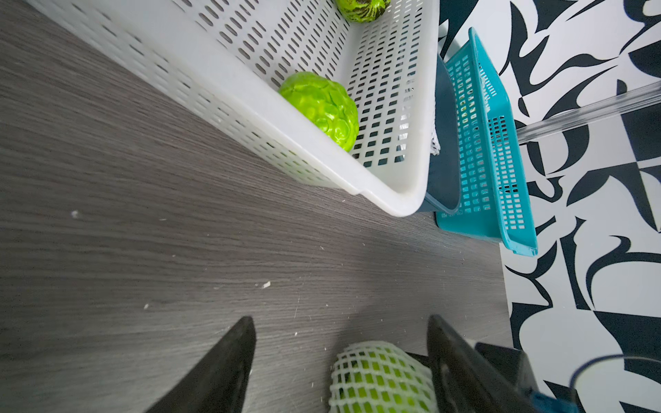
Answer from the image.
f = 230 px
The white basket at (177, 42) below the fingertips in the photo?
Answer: no
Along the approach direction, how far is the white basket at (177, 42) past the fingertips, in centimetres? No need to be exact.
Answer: about 2 centimetres
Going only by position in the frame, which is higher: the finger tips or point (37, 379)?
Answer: the finger tips
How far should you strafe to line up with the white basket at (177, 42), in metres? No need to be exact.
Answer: 0.05 metres to the left
